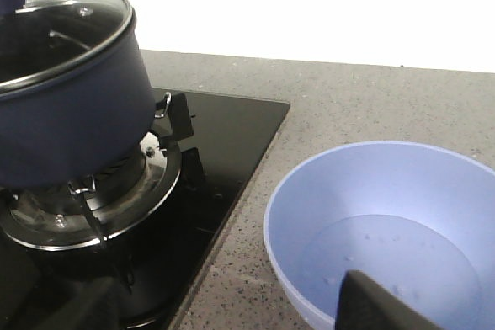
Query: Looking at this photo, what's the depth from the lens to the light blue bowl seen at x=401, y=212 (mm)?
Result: 301 millimetres
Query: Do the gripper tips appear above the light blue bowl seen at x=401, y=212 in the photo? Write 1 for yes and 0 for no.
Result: 0
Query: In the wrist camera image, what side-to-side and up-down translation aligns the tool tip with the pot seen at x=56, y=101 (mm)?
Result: 109 millimetres left, 32 millimetres up
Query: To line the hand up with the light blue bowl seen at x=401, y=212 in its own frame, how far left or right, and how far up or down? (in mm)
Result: 125 millimetres right, 49 millimetres down
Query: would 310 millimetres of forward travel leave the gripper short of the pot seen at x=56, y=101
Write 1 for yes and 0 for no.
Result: 0
